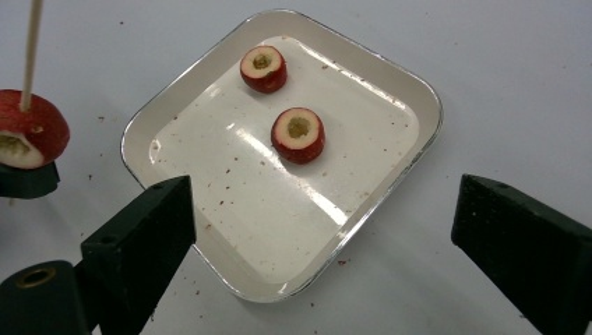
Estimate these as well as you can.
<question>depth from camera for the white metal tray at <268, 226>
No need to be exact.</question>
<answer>0.17 metres from the camera.</answer>
